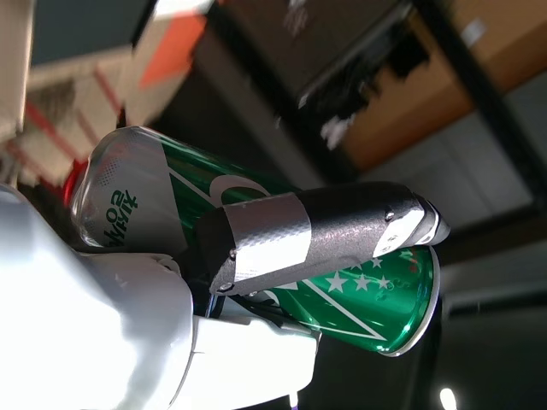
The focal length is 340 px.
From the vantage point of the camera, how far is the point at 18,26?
0.286 meters

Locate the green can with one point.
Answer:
(359, 295)

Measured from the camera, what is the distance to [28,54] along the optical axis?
0.310 meters
